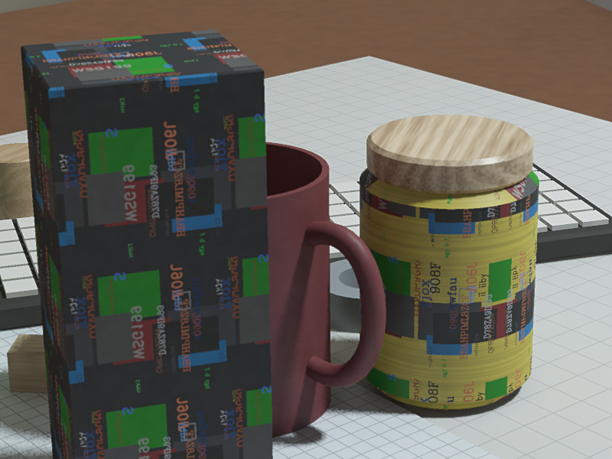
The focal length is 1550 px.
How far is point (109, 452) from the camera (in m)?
0.57
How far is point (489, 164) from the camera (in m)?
0.66
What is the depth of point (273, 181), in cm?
71.4
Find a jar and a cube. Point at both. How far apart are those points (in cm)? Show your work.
Jar: at (452, 257), depth ≈ 66.7 cm
Cube: at (27, 364), depth ≈ 71.4 cm
Difference across the image ≈ 19.7 cm
Depth difference = 71.4 - 66.7 = 4.7 cm
Total distance = sqrt(difference across the image^2 + depth difference^2) = sqrt(19.7^2 + 4.7^2) = 20.3 cm
